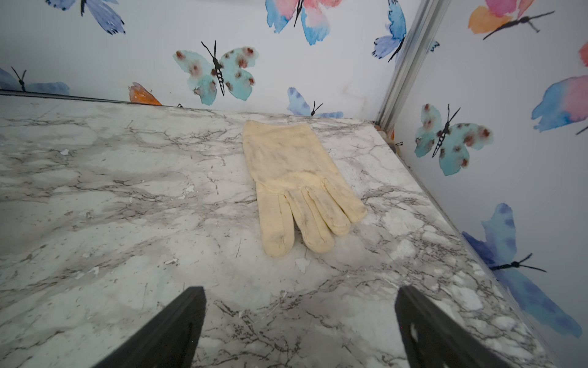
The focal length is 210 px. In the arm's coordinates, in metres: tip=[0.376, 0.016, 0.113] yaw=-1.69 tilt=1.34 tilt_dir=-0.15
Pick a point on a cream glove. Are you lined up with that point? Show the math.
Cream glove: pixel (303, 188)
Where the gripper would land if lowered straight down: (278, 357)
Gap right in the picture: about 0.020 m
Gap up in the picture: about 0.164 m
Picture right, in the arm's axes = (cos(yaw), sin(yaw)) = (cos(-1.69), sin(-1.69)) = (-0.119, -0.993)
Picture up, in the arm's axes = (-sin(yaw), cos(yaw)) = (0.993, -0.119)
Move = gap right * picture right + gap up * picture up = 0.020 * (-0.119, -0.993) + 0.164 * (0.993, -0.119) = (0.160, -0.039) m
New position = tip + move = (0.376, 0.016) + (0.160, -0.039) = (0.536, -0.023) m
Distance to move = sqrt(0.160^2 + (-0.039)^2) = 0.165 m
Lined up (within 0.02 m)? 0.165 >= 0.02, so no
